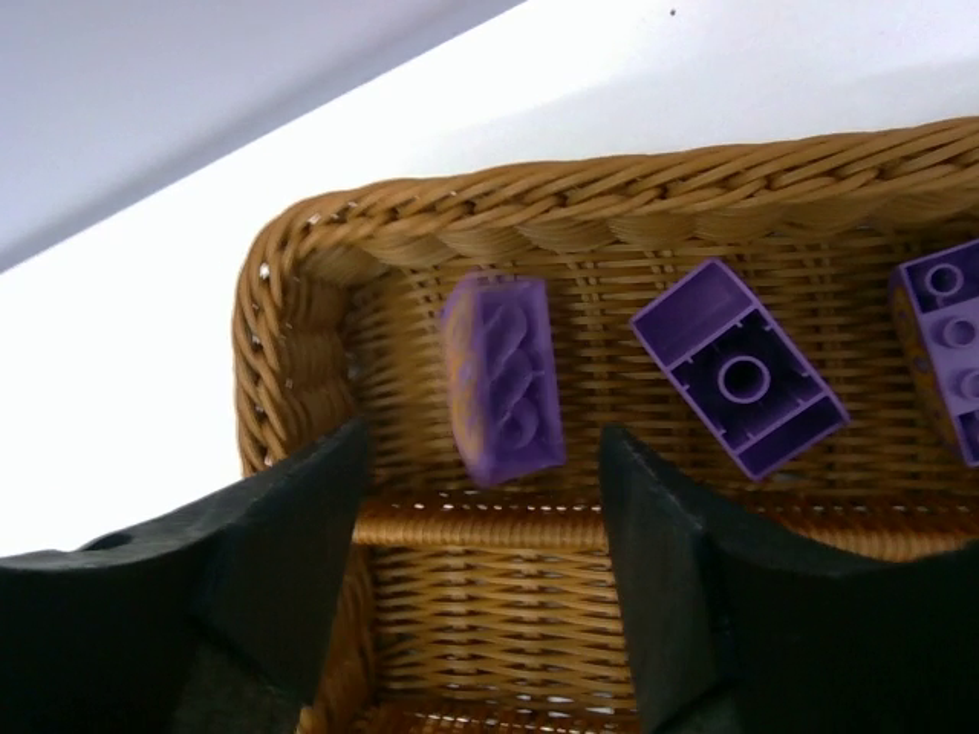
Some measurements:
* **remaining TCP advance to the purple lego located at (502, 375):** 0.04 m
